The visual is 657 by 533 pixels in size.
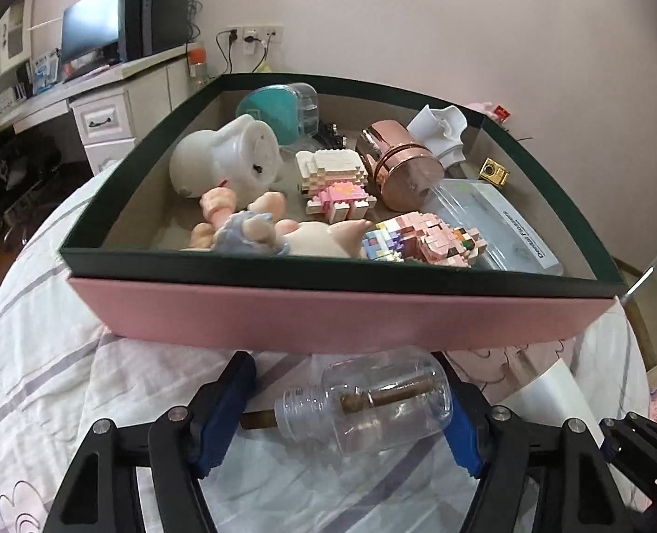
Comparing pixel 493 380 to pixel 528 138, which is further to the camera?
pixel 528 138

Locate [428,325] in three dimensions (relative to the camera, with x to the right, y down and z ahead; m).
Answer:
(0.037, 0.021, 0.099)

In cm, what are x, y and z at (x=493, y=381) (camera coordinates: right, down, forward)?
(8.3, 5.7, 11.8)

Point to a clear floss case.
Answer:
(505, 226)

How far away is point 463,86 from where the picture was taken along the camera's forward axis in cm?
97.3

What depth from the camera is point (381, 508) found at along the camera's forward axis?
3.06 inches

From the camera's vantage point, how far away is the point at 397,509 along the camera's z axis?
78 millimetres

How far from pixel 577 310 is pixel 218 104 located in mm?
312

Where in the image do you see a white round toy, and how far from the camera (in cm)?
(224, 156), 13.3 cm

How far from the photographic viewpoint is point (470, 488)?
0.270 ft

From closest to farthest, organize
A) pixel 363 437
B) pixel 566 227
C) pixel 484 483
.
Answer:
pixel 484 483 → pixel 363 437 → pixel 566 227

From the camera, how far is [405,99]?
240mm

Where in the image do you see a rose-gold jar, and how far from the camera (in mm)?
[401, 166], 161 mm

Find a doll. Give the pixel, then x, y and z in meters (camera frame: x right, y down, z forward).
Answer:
(250, 231), at (-0.023, -0.011, 0.082)

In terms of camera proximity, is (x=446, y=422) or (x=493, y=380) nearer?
(x=446, y=422)

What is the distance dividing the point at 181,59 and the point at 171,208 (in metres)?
1.15

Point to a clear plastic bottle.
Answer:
[380,402]

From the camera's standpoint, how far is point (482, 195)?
0.523 ft

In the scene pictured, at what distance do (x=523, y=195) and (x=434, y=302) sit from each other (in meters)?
0.19

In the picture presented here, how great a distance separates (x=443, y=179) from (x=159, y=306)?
16.6cm

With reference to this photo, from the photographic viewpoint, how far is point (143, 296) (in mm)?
82

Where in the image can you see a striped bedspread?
(87,369)

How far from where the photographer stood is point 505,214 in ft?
0.50
